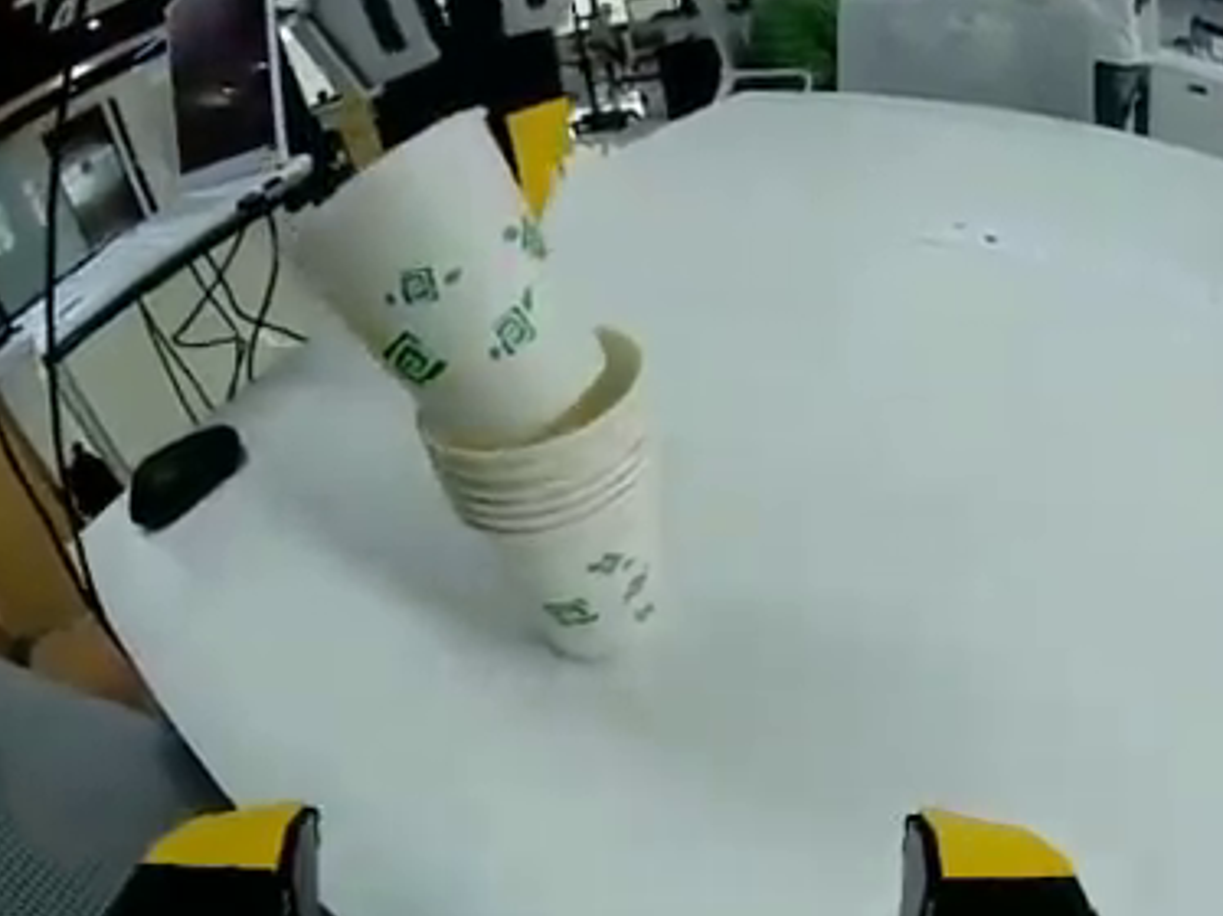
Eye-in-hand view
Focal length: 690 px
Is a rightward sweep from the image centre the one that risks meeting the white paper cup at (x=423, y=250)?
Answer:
No
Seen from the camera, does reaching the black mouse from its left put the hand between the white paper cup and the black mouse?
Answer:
No
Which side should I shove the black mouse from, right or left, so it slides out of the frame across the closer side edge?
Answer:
Right
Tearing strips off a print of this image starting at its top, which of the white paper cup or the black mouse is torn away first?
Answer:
The white paper cup
